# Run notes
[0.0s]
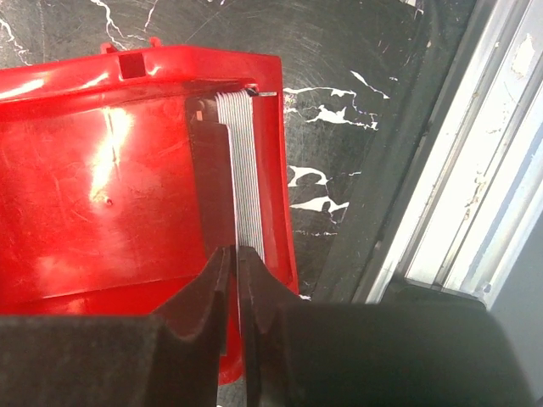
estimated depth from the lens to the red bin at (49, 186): 15.9 centimetres.
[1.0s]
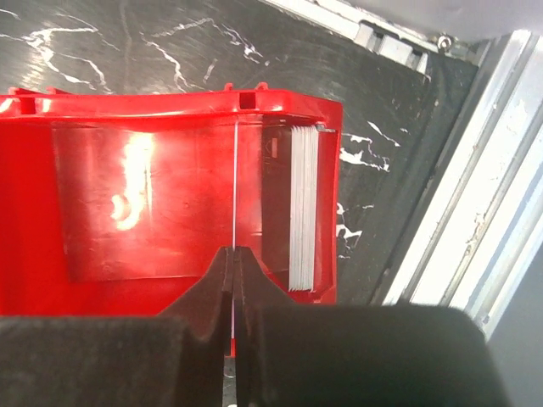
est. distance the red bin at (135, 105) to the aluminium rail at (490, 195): 24.3 centimetres.
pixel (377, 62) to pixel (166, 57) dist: 13.0 centimetres.
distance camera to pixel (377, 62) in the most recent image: 23.6 centimetres.
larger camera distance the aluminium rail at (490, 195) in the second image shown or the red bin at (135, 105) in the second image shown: The aluminium rail.
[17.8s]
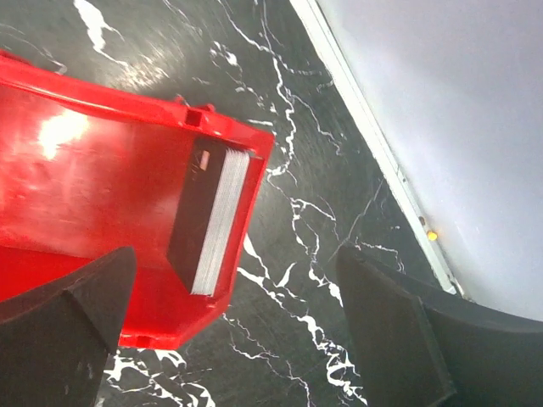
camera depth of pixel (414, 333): 8.6 centimetres.
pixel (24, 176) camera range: 21.0 centimetres.
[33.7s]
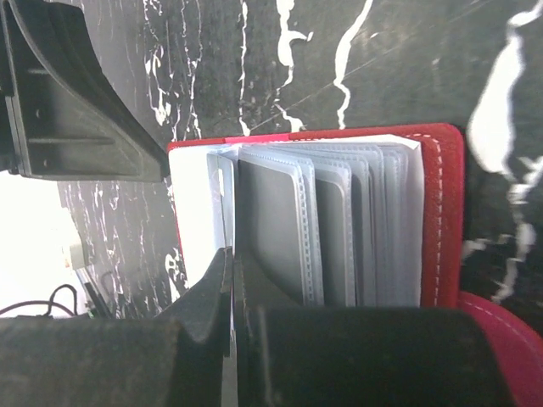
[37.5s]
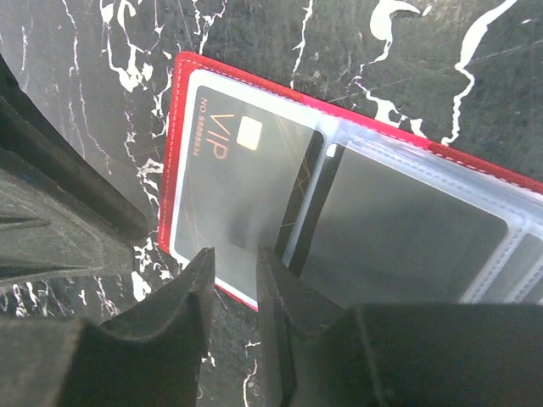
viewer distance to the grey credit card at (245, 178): 14.5 centimetres.
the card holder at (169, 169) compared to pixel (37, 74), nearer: The card holder at (169, 169).
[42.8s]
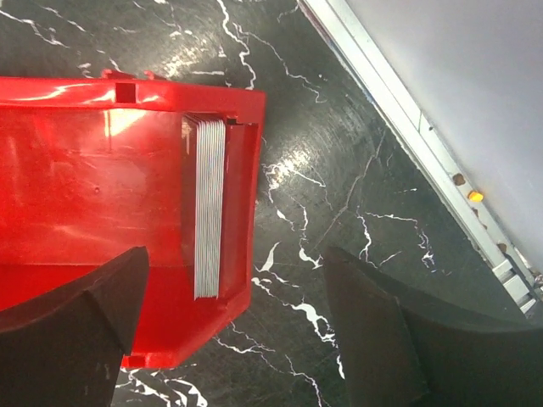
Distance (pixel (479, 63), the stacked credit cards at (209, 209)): 14.9 centimetres.
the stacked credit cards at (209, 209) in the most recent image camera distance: 16.2 centimetres.
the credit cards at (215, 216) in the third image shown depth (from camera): 19.9 centimetres.
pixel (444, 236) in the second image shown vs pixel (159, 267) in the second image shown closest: Pixel (159, 267) in the second image shown.
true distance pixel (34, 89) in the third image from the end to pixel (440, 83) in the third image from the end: 20.9 centimetres.
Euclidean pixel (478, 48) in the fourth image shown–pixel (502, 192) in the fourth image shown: 3.1 centimetres.
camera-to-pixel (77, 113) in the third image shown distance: 21.1 centimetres.
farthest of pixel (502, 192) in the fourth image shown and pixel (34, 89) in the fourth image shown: Pixel (34, 89) in the fourth image shown.
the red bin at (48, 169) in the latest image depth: 19.7 centimetres.
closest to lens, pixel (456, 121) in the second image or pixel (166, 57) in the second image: Pixel (166, 57) in the second image.
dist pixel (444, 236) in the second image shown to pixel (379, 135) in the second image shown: 8.7 centimetres.
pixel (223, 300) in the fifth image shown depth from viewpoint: 19.4 centimetres.
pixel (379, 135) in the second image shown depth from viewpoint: 24.5 centimetres.
